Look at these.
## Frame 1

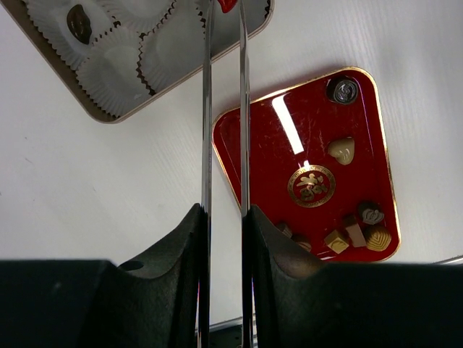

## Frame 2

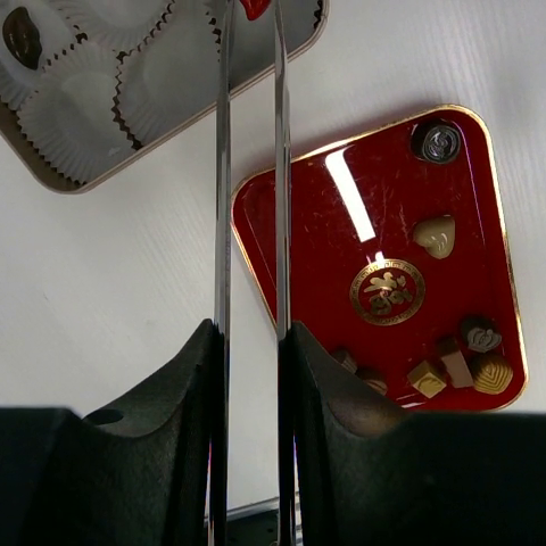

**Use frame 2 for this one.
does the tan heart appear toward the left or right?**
right

